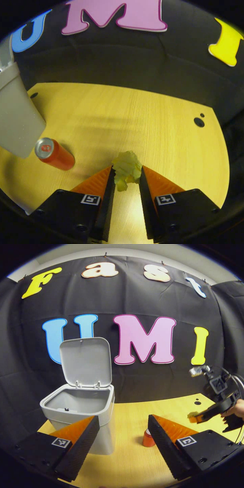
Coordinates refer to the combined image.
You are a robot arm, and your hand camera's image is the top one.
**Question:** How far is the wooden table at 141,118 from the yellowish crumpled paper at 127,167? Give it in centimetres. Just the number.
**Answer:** 26

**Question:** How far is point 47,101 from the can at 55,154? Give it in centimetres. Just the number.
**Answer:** 39

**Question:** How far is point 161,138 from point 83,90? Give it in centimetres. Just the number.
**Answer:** 40

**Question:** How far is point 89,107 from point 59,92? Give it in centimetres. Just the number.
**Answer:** 23

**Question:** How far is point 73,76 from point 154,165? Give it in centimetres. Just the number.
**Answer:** 53

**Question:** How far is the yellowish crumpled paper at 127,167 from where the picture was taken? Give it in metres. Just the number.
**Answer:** 0.13

